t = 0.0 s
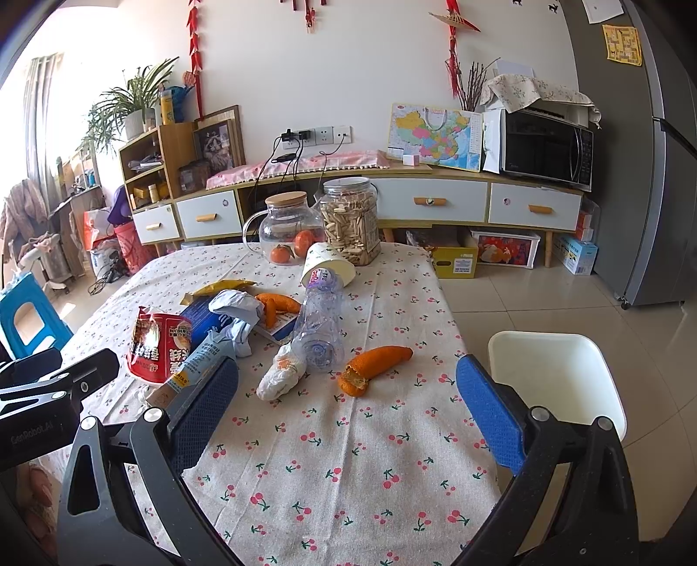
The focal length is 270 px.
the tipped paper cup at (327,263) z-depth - 40.0 cm
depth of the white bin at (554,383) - 37.5 cm
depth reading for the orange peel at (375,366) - 26.4 cm
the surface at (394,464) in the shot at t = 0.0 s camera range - 18.5 cm
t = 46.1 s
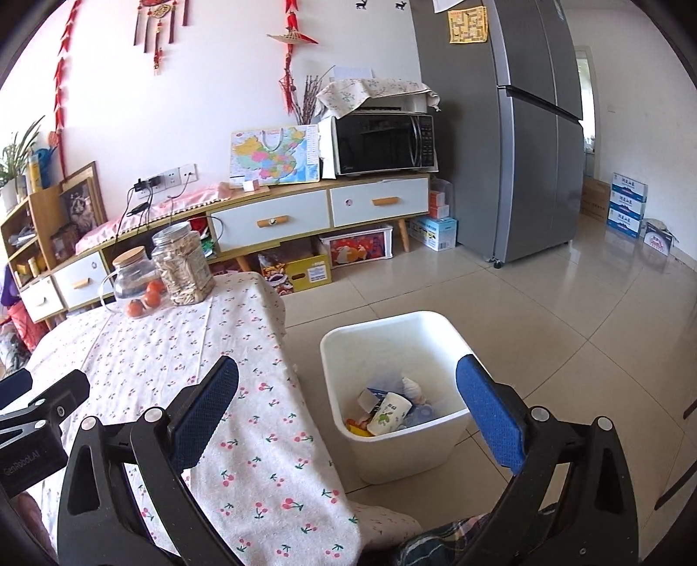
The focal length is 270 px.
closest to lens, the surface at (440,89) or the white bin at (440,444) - the white bin at (440,444)
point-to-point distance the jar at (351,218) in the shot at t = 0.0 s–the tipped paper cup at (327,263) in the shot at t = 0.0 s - 10.6 cm
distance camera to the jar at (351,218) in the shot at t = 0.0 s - 45.4 cm
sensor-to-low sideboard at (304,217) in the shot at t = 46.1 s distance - 105.1 cm
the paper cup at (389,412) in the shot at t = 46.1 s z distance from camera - 43.4 cm
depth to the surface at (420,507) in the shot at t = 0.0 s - 14.8 cm
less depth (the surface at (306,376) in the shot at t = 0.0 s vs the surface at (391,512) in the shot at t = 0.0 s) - the surface at (391,512) in the shot at t = 0.0 s
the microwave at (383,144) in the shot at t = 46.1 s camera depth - 97.7 cm
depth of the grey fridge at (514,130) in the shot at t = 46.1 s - 77.3 cm
